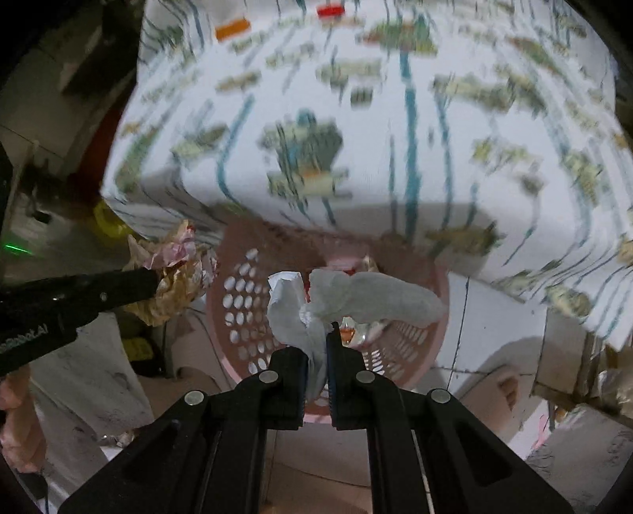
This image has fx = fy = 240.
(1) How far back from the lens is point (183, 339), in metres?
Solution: 0.445
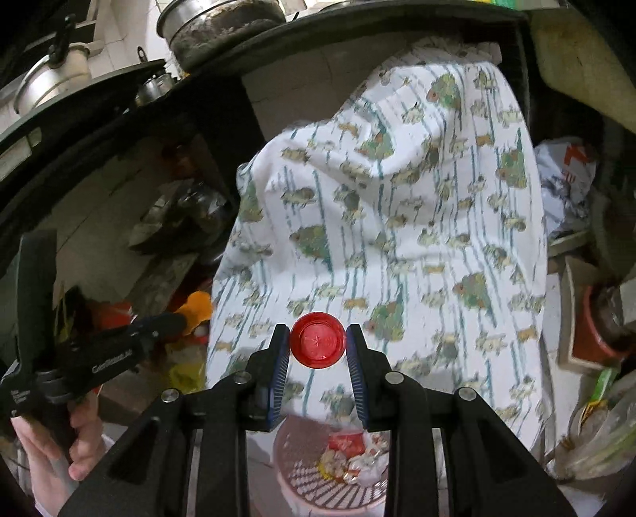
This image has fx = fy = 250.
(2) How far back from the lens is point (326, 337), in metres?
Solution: 0.120
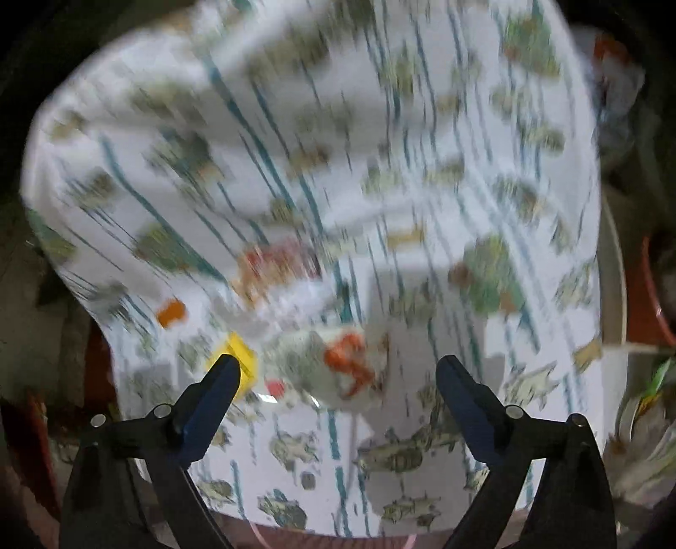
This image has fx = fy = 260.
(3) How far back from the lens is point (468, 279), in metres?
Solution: 0.199
